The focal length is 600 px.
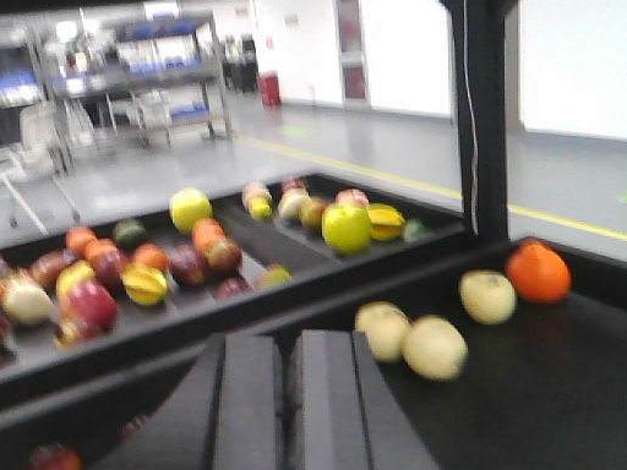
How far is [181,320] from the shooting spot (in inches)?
37.03

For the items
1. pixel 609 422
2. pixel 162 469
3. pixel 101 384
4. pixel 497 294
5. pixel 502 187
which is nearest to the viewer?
pixel 162 469

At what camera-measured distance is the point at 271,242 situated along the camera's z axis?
1.302 meters

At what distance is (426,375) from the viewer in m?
0.825

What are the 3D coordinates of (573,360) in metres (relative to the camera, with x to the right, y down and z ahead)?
(0.354, 0.171, 0.852)

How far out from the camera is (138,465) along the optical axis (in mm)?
78

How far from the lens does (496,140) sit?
3.433ft

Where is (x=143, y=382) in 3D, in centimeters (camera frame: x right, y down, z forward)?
(-23.0, 20.0, 81.7)

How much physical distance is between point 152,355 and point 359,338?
0.868 meters

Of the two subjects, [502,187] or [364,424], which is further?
[502,187]

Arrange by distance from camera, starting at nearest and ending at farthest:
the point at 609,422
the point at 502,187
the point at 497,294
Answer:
the point at 609,422, the point at 497,294, the point at 502,187

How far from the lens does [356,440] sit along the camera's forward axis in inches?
3.45

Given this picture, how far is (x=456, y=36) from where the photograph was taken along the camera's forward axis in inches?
39.88

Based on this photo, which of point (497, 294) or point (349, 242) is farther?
point (349, 242)

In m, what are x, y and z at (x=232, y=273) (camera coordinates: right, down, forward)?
(-0.174, 0.082, 1.282)

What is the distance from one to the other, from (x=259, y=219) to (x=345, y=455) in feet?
4.976

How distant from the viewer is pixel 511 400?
78.3 cm

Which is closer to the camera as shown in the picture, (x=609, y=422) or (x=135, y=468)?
(x=135, y=468)

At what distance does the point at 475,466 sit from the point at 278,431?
65.3 centimetres

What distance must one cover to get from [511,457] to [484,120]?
0.567 meters

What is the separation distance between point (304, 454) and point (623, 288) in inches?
39.33

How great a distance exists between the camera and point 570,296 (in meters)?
1.030

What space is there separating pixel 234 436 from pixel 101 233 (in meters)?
1.534
